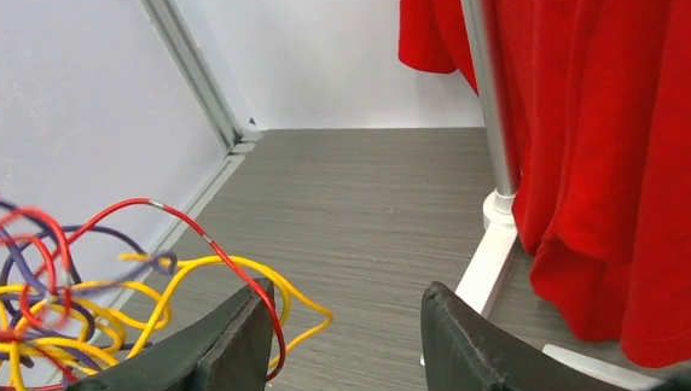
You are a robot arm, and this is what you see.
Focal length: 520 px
3D dist pixel (106,273) to pixel (547,256): 582 mm
pixel (547,256) camera depth: 321 mm
pixel (36,50) distance to camera: 610 mm
sensor-to-pixel (318,1) distance: 648 mm
